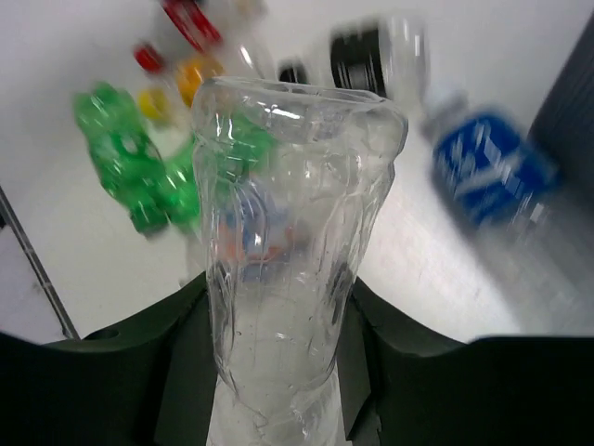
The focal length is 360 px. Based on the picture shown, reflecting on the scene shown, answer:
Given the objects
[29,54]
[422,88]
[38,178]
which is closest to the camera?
[422,88]

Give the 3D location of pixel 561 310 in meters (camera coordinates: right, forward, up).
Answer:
(0.195, 0.265, -0.061)

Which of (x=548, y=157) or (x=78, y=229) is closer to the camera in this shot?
(x=548, y=157)

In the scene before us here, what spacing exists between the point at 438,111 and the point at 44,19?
0.553 metres

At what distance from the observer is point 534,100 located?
0.306 meters

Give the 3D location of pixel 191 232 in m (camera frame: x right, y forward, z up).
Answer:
(-0.106, 0.366, -0.004)

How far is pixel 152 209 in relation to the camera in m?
0.354

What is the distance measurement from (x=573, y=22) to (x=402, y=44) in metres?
0.158

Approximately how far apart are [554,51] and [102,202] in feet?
1.535

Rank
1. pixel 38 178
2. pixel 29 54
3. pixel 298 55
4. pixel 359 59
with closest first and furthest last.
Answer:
pixel 359 59 → pixel 298 55 → pixel 38 178 → pixel 29 54

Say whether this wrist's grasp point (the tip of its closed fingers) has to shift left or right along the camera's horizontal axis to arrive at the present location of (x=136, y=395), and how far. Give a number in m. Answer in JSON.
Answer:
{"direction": "left", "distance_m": 0.021}

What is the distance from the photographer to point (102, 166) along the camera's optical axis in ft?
1.145

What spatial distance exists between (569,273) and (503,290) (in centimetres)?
4.8

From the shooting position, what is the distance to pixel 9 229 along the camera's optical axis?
0.428 m

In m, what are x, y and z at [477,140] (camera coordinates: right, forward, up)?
(0.129, 0.258, 0.063)

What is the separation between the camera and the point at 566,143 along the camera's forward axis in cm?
24.8

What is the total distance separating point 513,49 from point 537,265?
19.4 centimetres

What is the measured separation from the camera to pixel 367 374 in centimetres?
7.7

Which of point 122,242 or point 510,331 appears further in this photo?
point 122,242

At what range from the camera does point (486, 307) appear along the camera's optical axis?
0.279 metres

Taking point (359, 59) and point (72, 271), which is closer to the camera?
point (359, 59)

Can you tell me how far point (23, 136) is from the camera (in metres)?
0.465

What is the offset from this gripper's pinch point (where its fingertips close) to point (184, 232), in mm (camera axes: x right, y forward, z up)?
(-108, 219, 12)

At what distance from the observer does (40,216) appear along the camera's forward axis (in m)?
0.425

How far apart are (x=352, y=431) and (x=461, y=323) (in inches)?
8.50

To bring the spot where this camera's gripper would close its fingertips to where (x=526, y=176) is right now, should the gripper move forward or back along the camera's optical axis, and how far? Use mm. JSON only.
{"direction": "forward", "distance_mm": 92}

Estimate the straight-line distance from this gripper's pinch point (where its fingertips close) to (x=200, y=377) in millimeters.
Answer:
58
